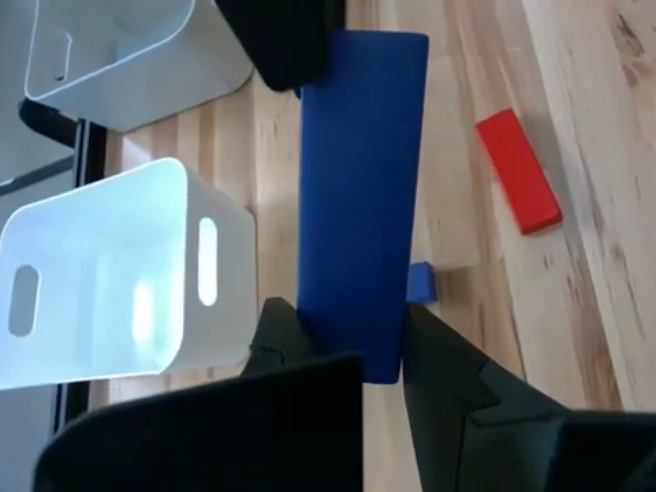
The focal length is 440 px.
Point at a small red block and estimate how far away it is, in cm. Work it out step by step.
Position in the image: (536, 209)
Endpoints: (501, 180), (537, 163)
Apparent size = sqrt((537 - 501)^2 + (180 - 163)^2) = 40 px
Actual size ≈ 2.2 cm
Depth = focal length * actual size / apparent size = 440 * 2.2 / 40 = 24.2 cm
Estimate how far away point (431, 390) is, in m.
0.07
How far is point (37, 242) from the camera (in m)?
0.36
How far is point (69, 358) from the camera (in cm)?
37.2
